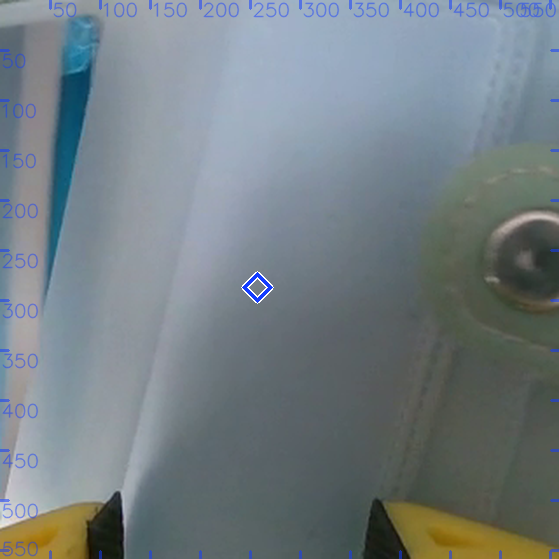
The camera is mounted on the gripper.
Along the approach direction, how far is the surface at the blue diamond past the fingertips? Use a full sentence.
Only counting the approach direction, the surface at the blue diamond is forward of the fingertip plane by 0.8 inches.
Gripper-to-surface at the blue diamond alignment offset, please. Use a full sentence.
You point straight at the surface at the blue diamond after moving 0.1 inches right and 1.1 inches up.
